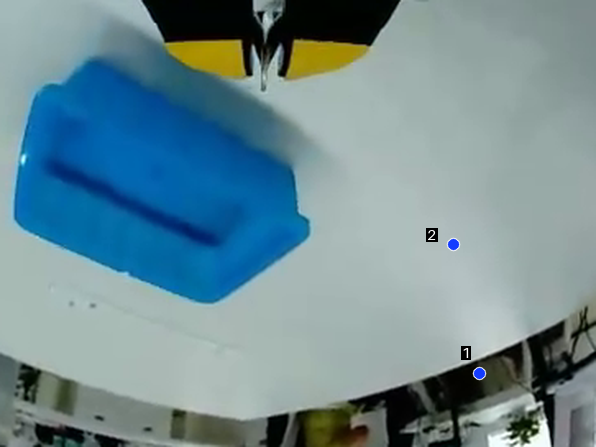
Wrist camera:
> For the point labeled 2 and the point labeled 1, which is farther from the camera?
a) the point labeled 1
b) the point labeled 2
a)
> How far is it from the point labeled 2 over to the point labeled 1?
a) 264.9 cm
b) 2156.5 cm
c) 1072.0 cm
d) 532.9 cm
a)
